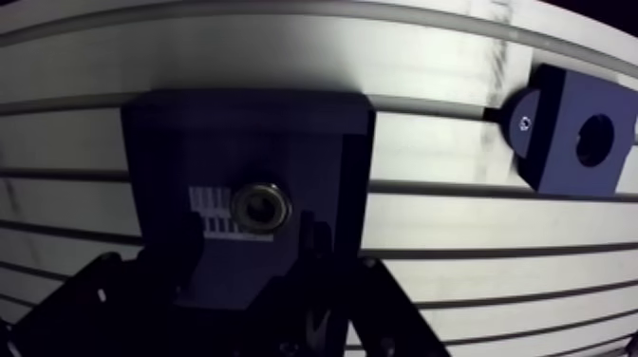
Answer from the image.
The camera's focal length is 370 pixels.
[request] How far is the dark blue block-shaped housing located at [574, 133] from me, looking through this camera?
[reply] about 17.0 cm
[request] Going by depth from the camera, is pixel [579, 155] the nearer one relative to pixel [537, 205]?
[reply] yes
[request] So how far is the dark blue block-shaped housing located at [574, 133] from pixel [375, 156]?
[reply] about 12.2 cm
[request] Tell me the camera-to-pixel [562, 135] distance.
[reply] about 17.1 cm
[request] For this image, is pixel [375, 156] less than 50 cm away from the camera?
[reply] yes
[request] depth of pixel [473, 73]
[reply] about 18.2 cm
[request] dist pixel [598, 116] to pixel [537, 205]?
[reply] about 7.7 cm
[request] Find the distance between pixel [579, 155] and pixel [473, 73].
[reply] about 9.4 cm
